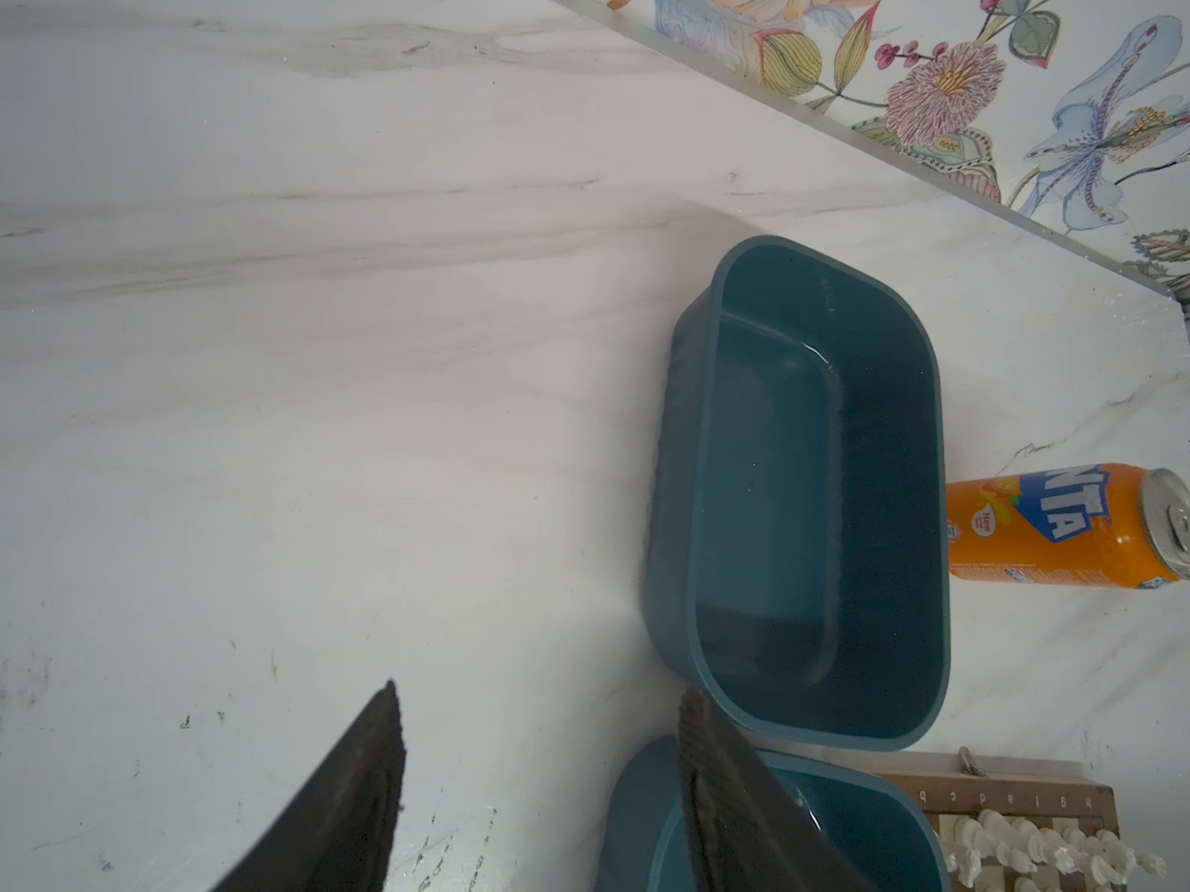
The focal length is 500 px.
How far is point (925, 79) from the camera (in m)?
0.430
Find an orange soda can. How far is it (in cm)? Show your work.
Position in the image: (1092, 525)
Endpoints: (1076, 467), (1076, 584)
Span in pixels = 584 - 467 = 117 px
True span ≈ 6.4 cm
Distance = focal length × true span / span in pixels = 500 × 6.4 / 117 = 27.4 cm
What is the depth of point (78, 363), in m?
0.225
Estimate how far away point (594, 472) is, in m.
0.295
